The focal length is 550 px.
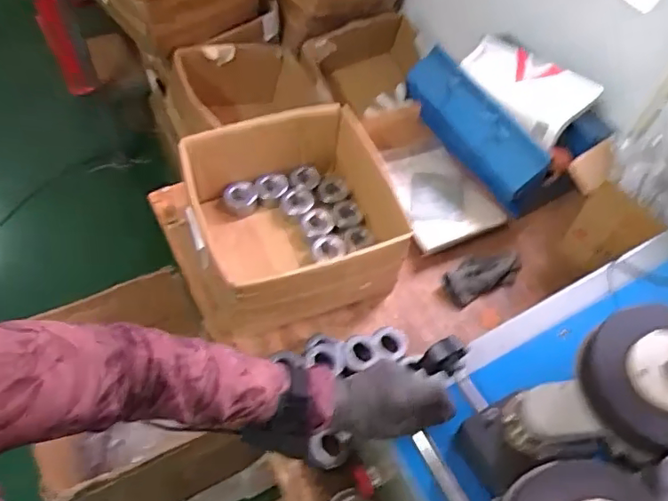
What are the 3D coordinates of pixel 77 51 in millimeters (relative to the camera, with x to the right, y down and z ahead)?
(-851, -662, 1827)

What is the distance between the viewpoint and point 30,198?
1932 mm

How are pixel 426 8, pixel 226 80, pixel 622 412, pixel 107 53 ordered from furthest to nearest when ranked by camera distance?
pixel 107 53
pixel 426 8
pixel 226 80
pixel 622 412

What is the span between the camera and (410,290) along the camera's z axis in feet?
3.341

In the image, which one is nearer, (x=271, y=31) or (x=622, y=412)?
(x=622, y=412)

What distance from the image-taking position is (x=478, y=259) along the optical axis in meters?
1.022

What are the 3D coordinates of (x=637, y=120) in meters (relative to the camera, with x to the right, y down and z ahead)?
(0.563, -0.242, 1.022)

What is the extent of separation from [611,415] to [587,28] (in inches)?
37.61

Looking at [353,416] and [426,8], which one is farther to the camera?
[426,8]

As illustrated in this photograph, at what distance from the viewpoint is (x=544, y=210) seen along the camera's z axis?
3.627ft

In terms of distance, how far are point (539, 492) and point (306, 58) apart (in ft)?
3.679

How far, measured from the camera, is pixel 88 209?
195.9cm

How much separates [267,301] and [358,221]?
0.287m

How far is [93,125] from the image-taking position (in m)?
1.936

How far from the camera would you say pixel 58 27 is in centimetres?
187.0

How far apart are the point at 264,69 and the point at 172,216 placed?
0.526m

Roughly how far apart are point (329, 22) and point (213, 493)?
113.4cm

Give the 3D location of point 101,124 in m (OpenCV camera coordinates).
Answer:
(-0.816, -0.442, 1.934)

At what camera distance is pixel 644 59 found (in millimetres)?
984

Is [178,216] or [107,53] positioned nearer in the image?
[178,216]

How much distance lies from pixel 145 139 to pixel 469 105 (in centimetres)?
128.1

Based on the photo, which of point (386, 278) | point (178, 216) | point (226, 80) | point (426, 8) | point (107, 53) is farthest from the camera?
point (107, 53)

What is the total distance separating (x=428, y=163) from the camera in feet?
3.832
